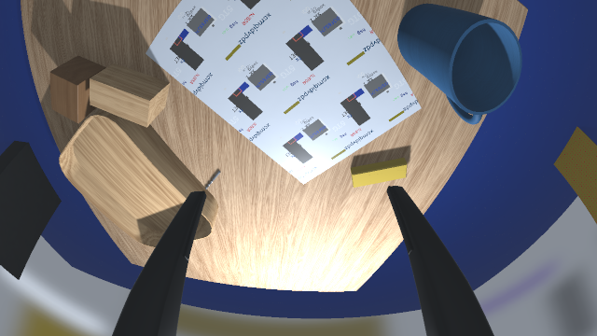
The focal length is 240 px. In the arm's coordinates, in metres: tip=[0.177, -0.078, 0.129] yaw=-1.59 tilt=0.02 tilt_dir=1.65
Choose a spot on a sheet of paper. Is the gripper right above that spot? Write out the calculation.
Sheet of paper: pixel (287, 76)
Spot straight below the gripper: (297, 70)
Offset right in the image: about -0.011 m
Offset up in the image: about -0.006 m
Image right, in the arm's axes = (cos(yaw), sin(yaw)) = (cos(-1.59), sin(-1.59)) = (-0.019, -1.000)
Image up, in the arm's axes = (-sin(yaw), cos(yaw)) = (1.000, -0.019)
Move = offset right * image right + offset up * image up = -0.011 * (-0.019, -1.000) + (-0.006) * (1.000, -0.019) = (-0.006, 0.011) m
Goal = tip + move = (0.177, -0.078) + (-0.006, 0.011) = (0.171, -0.067) m
Distance to move = sqrt((-0.006)^2 + 0.011^2) = 0.013 m
Lined up (within 0.02 m)? 0.013 < 0.02, so yes
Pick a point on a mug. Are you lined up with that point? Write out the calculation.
Mug: pixel (475, 59)
Spot straight below the gripper: (297, 70)
Offset right in the image: about 0.196 m
Offset up in the image: about 0.047 m
Image right, in the arm's axes = (cos(yaw), sin(yaw)) = (cos(-1.59), sin(-1.59)) = (-0.019, -1.000)
Image up, in the arm's axes = (-sin(yaw), cos(yaw)) = (1.000, -0.019)
Move = offset right * image right + offset up * image up = 0.196 * (-0.019, -1.000) + 0.047 * (1.000, -0.019) = (0.043, -0.197) m
Goal = tip + move = (0.177, -0.078) + (0.043, -0.197) = (0.220, -0.275) m
Distance to move = sqrt(0.043^2 + (-0.197)^2) = 0.202 m
Lined up (within 0.02 m)? 0.202 >= 0.02, so no
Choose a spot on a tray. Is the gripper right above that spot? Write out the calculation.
Tray: pixel (132, 177)
Spot straight below the gripper: (297, 70)
Offset right in the image: about -0.303 m
Offset up in the image: about -0.163 m
Image right, in the arm's axes = (cos(yaw), sin(yaw)) = (cos(-1.59), sin(-1.59)) = (-0.019, -1.000)
Image up, in the arm's axes = (-sin(yaw), cos(yaw)) = (1.000, -0.019)
Move = offset right * image right + offset up * image up = -0.303 * (-0.019, -1.000) + (-0.163) * (1.000, -0.019) = (-0.157, 0.306) m
Goal = tip + move = (0.177, -0.078) + (-0.157, 0.306) = (0.020, 0.228) m
Distance to move = sqrt((-0.157)^2 + 0.306^2) = 0.344 m
Lined up (within 0.02 m)? 0.344 >= 0.02, so no
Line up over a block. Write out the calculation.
Block: pixel (379, 172)
Spot straight below the gripper: (297, 70)
Offset right in the image: about 0.118 m
Offset up in the image: about -0.142 m
Image right, in the arm's axes = (cos(yaw), sin(yaw)) = (cos(-1.59), sin(-1.59)) = (-0.019, -1.000)
Image up, in the arm's axes = (-sin(yaw), cos(yaw)) = (1.000, -0.019)
Move = offset right * image right + offset up * image up = 0.118 * (-0.019, -1.000) + (-0.142) * (1.000, -0.019) = (-0.144, -0.115) m
Goal = tip + move = (0.177, -0.078) + (-0.144, -0.115) = (0.033, -0.193) m
Distance to move = sqrt((-0.144)^2 + (-0.115)^2) = 0.184 m
Already lined up (within 0.02 m)? 0.184 >= 0.02, so no
